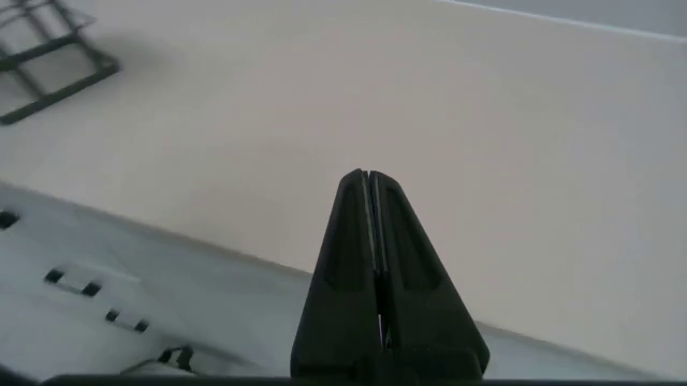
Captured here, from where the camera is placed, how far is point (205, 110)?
1.428 feet

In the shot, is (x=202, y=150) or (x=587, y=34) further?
(x=587, y=34)

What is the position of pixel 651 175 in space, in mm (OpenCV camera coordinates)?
(341, -18, 387)

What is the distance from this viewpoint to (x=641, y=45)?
0.552m

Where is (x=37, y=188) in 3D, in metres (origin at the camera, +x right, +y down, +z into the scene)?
(-0.309, -0.004, 0.355)

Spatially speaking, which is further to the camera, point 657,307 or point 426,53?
point 426,53

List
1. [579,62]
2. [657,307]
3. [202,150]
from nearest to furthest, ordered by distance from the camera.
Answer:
[657,307] < [202,150] < [579,62]

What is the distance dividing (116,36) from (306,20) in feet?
0.936

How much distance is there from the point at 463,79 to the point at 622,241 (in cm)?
28.8

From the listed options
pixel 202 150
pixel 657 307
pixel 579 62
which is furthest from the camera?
pixel 579 62

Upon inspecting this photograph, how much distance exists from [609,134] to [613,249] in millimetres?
172

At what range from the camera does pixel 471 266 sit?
313 mm

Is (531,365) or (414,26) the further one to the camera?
(414,26)

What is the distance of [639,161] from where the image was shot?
39.9 centimetres

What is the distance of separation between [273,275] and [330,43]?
1.247ft

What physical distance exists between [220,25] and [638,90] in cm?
61.4

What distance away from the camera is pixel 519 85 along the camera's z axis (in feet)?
1.622

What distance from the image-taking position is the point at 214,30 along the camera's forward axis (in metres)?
0.542

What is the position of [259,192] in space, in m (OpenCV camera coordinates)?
(-0.087, 0.001, 0.371)

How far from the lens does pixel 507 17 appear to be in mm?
617

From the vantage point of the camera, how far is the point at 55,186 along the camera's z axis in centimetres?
35.8

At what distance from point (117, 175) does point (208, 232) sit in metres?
0.126

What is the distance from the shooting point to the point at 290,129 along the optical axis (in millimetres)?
428
